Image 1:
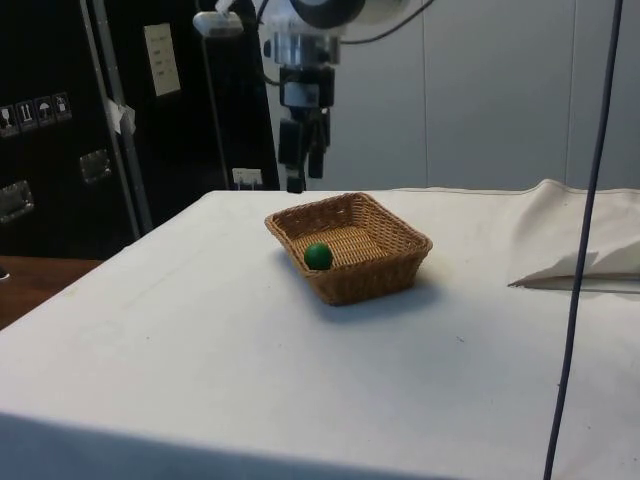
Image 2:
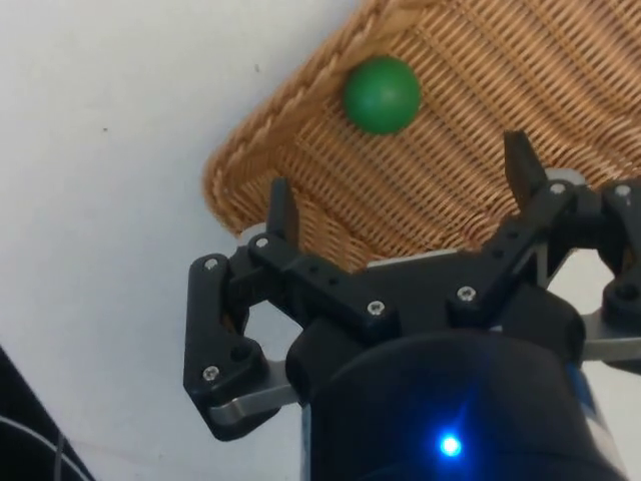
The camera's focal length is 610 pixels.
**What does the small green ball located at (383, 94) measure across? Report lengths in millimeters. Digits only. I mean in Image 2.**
44

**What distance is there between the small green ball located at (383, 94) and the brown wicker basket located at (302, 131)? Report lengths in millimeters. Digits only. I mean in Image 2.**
76

